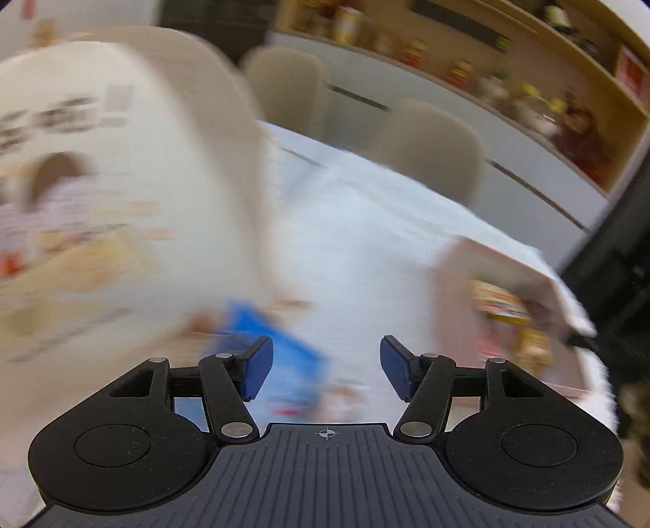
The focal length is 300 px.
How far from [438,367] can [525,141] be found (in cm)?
127.5

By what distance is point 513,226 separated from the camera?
3.832 ft

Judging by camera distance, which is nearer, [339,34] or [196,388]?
[196,388]

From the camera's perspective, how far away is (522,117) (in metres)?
1.01

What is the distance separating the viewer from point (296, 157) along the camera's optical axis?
525 mm

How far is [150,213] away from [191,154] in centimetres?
5.5

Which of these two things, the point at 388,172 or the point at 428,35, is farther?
the point at 428,35

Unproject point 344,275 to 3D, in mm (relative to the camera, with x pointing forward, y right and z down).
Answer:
(347, 22, 7)

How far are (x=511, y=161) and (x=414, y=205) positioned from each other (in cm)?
86.2

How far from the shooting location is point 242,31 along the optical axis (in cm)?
104.1

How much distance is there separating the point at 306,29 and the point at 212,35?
45.9 cm

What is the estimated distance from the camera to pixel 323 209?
0.42 metres

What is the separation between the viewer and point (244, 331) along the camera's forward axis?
218mm

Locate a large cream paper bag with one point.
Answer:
(122, 182)

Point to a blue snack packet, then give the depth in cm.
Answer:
[285,357], 23.0 cm

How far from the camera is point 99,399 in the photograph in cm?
6.1

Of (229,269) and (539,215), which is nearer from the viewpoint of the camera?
(229,269)

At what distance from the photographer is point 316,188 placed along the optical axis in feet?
1.47

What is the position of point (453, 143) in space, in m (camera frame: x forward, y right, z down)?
(0.860, 0.413, -0.406)
